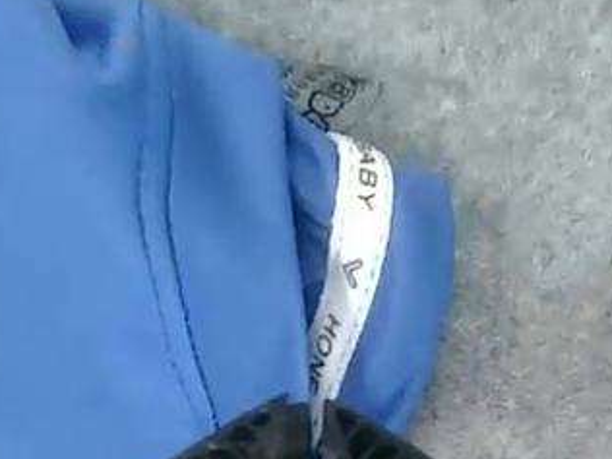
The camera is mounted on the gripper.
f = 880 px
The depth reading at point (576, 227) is 0.169m.
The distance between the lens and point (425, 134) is 0.166m.
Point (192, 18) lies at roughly 0.163m from the camera.
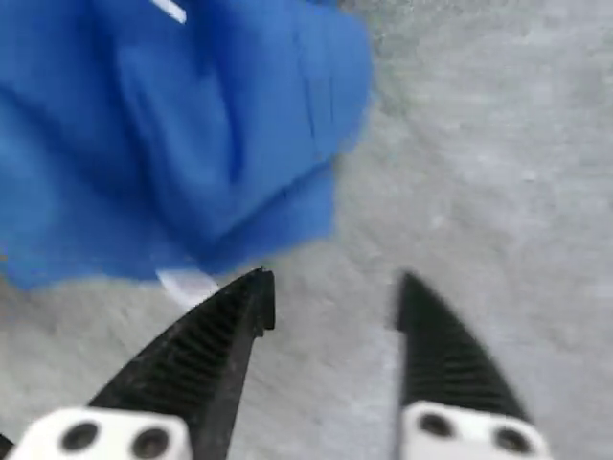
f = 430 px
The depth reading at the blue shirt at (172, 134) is 0.153m.
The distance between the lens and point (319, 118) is 0.153m.
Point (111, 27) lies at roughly 0.139m from the camera.
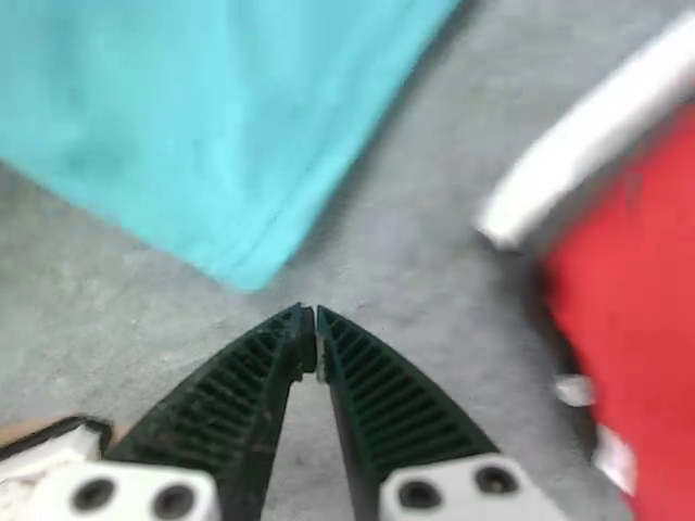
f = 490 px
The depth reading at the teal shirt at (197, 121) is 0.177m.
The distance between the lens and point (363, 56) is 0.172m.
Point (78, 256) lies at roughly 0.192m from the camera.
